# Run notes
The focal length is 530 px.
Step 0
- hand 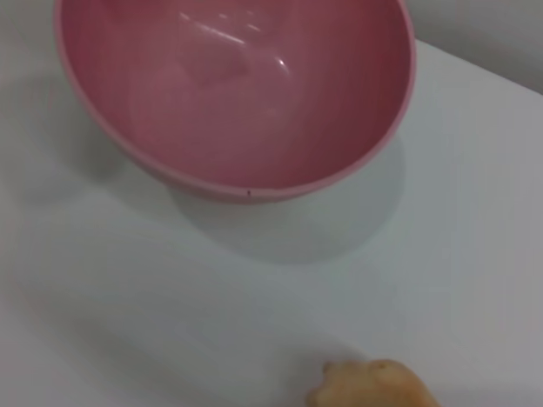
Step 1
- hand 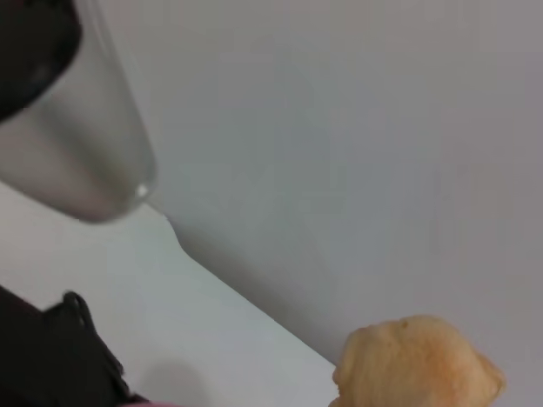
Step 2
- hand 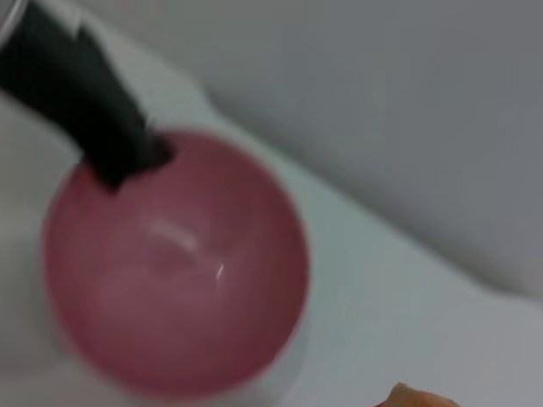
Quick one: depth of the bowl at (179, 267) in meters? about 0.371 m
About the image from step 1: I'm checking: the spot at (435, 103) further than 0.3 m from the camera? yes
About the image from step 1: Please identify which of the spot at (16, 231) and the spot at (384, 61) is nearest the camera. the spot at (384, 61)
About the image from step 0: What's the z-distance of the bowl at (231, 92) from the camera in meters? about 0.337 m
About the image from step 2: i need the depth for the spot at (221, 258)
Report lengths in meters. about 0.378 m
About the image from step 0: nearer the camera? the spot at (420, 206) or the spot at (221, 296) the spot at (221, 296)
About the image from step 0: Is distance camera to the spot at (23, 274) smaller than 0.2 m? no
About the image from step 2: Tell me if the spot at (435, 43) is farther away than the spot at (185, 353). yes
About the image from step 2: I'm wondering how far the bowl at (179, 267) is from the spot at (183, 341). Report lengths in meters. about 0.055 m
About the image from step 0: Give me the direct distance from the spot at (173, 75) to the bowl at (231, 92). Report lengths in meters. about 0.037 m
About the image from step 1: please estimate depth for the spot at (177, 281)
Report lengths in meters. about 0.485 m
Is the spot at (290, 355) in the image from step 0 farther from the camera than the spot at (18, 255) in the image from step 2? no
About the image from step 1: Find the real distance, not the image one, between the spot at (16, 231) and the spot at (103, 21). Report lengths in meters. about 0.199 m
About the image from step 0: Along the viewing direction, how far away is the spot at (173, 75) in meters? about 0.331 m
